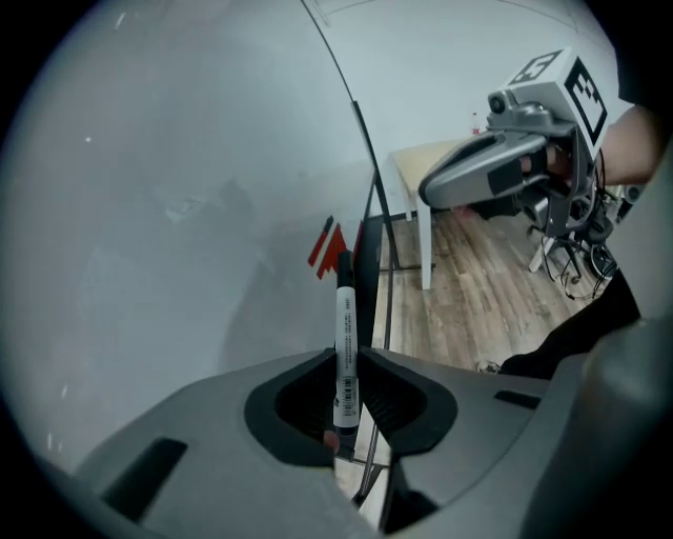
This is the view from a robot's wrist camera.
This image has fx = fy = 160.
camera depth of the marker located at (345, 315): 11.6 centimeters
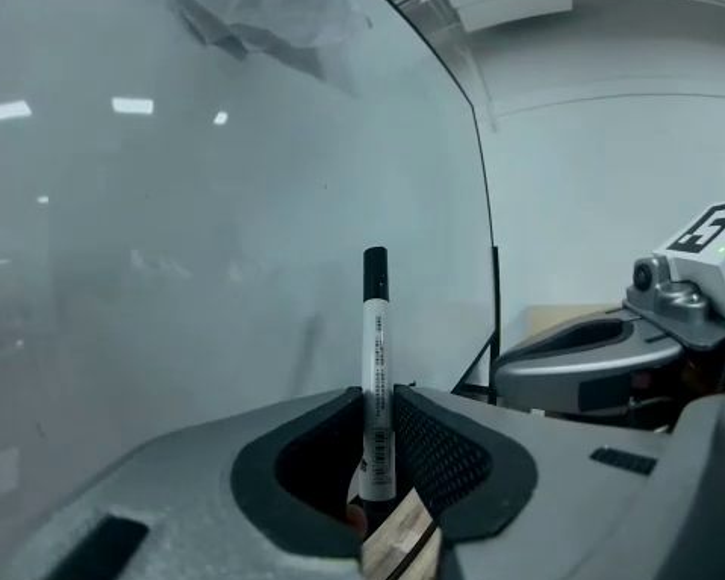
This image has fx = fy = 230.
camera depth of the point at (501, 389): 11.8 centimeters
